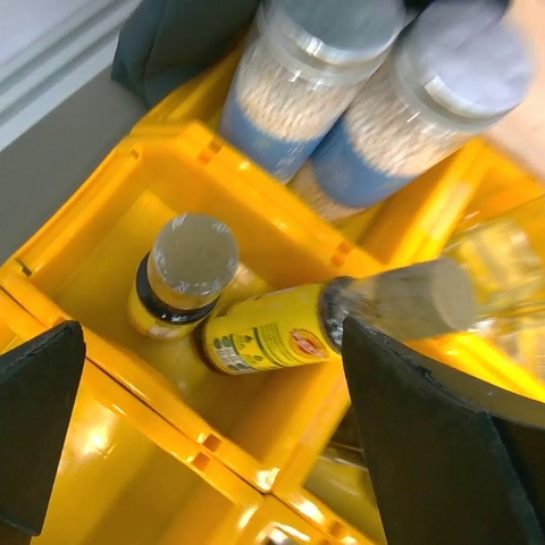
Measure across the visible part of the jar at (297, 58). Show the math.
Physical span ≈ 5.5 cm
Endpoints: (254, 25), (350, 100)
Span in pixels = sqrt((350 - 254)^2 + (100 - 25)^2) = 122 px
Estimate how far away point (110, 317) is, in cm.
28.1
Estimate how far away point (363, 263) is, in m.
0.235
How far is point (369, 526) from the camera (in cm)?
27.9
